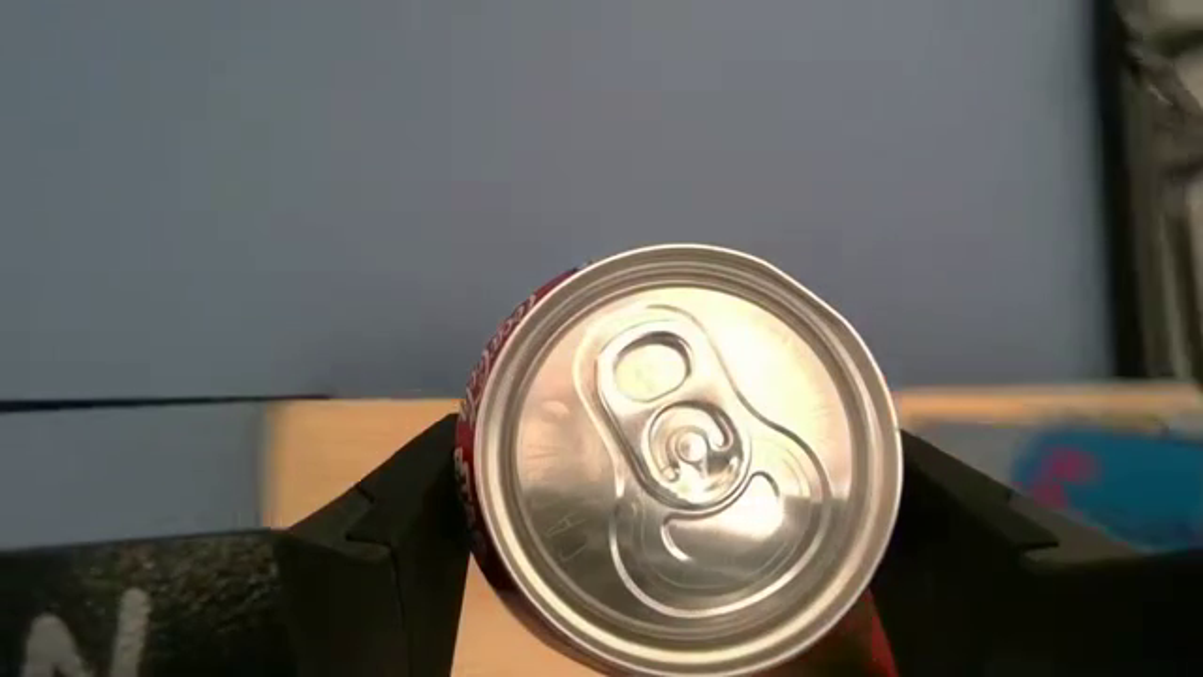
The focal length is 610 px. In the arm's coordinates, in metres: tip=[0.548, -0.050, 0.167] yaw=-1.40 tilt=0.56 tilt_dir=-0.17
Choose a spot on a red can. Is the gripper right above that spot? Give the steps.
Red can: pixel (687, 461)
Where the gripper would land: (667, 446)
Offset right in the picture ≈ -0.008 m, after correcting for the viewing angle (in raw pixels, the point is right of the landing spot)
Offset up in the picture ≈ -0.002 m
Picture right, in the arm's axes = (cos(yaw), sin(yaw)) = (cos(-1.40), sin(-1.40)) = (0.170, -0.985)
Picture up, in the arm's axes = (-sin(yaw), cos(yaw)) = (0.985, 0.170)
Move = offset right · picture right + offset up · picture up = -0.008 · (0.170, -0.985) + (-0.002) · (0.985, 0.170) = (-0.003, 0.008) m
New position = tip + move = (0.548, -0.050) + (-0.003, 0.008) = (0.545, -0.042) m
Length of the move = √((-0.003)² + 0.008²) = 0.009 m
Lined up (within 0.02 m)? 0.009 < 0.02, so yes
